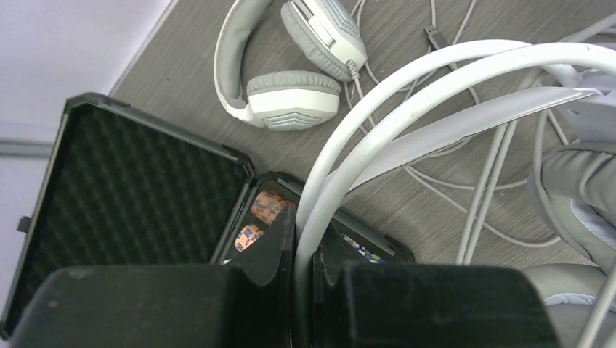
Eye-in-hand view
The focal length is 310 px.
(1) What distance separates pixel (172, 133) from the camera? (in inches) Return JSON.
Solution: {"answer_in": 13.8}
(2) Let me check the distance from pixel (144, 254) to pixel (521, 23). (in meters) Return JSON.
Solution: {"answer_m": 0.517}
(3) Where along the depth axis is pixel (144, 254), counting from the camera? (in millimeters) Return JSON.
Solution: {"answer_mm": 412}
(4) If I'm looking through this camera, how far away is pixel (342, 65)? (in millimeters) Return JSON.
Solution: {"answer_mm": 327}
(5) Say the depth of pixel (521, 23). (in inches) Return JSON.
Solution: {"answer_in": 12.6}
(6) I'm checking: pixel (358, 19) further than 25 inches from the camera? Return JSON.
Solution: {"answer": false}
